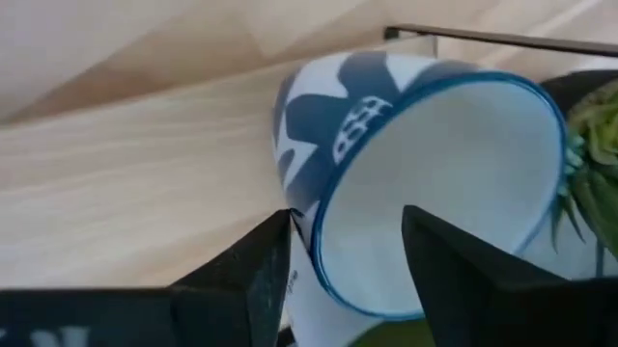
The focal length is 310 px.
> So how far away from us is the spot at [174, 218] in this picture?
Somewhere near 18.6 cm.
> depth check: the spot at [51, 163] beyond the spot at [172, 86]?
no
> The spot at [469, 264] vs the spot at [221, 58], which is nearer the lens?
The spot at [469, 264], it seems.
> Please report the distance between the lens and the spot at [596, 124].
Roughly 21.4 cm from the viewpoint.
> From the camera, how far is the spot at [199, 19]?
It's about 18.2 cm away.
